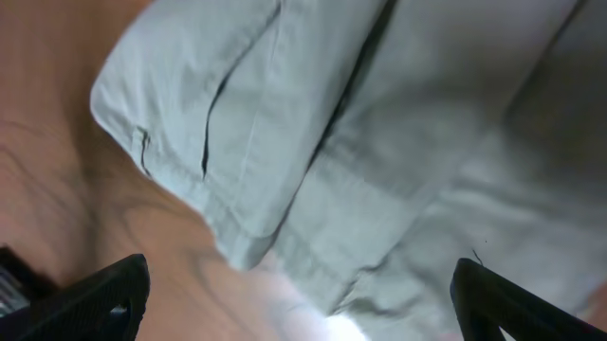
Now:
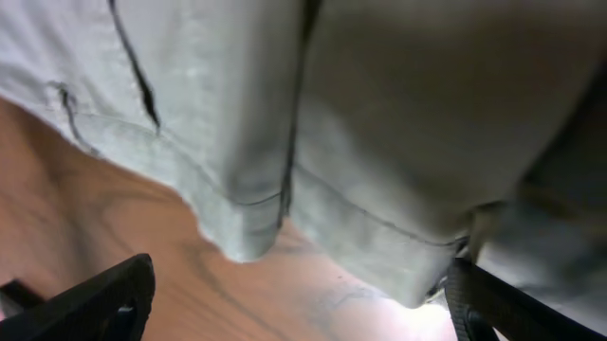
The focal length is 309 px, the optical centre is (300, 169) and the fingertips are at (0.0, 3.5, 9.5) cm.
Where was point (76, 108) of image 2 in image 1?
[148, 146]
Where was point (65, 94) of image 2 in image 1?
[145, 137]
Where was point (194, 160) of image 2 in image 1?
[225, 203]
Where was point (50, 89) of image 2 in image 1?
[138, 132]
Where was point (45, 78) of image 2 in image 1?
[135, 123]
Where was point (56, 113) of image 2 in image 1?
[134, 146]
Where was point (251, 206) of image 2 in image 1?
[256, 239]
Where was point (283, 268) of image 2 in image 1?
[257, 279]
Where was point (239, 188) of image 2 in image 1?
[254, 229]
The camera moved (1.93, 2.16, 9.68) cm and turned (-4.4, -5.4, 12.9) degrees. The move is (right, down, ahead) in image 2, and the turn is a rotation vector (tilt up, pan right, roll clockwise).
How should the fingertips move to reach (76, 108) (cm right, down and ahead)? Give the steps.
In image 1: (148, 146)
Lens distortion: small
With the camera's turn undone = (148, 146) rotated by (4.4, 5.4, -12.9) degrees = (178, 154)
Shift in x = 178 - 76 = 102 px
Pixels from centre = 178 - 300 = -122 px
Depth = (focal length * move right - pixels from centre * move ahead) / shift = (309 * 1.93 - (-122) * 9.68) / 102 = (596.37 - (-1180.96)) / 102 = 1777.33 / 102 = 17.4 cm
Right of the camera ~ -12.8 cm
Down from the camera ~ -3.5 cm
From the fingertips = (right, down, depth) - fingertips = (-12.8, -3.5, 17.4) - (0.0, 3.5, 9.5) = (-12.8, -7.0, 7.9) cm
Between the fingers? no
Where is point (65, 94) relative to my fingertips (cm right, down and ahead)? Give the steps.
In image 1: (145, 137)
Lens distortion: small
With the camera's turn undone = (145, 137) rotated by (4.4, 5.4, -12.9) degrees = (173, 146)
Shift in x = 173 - 65 = 108 px
Pixels from centre = 173 - 300 = -127 px
Depth = (focal length * move right - pixels from centre * move ahead) / shift = (309 * 1.93 - (-127) * 9.68) / 108 = (596.37 - (-1229.36)) / 108 = 1825.73 / 108 = 16.9 cm
Right of the camera ~ -13.0 cm
Down from the camera ~ -4.2 cm
From the fingertips = (right, down, depth) - fingertips = (-13.0, -4.2, 16.9) - (0.0, 3.5, 9.5) = (-13.0, -7.7, 7.4) cm
Between the fingers? no
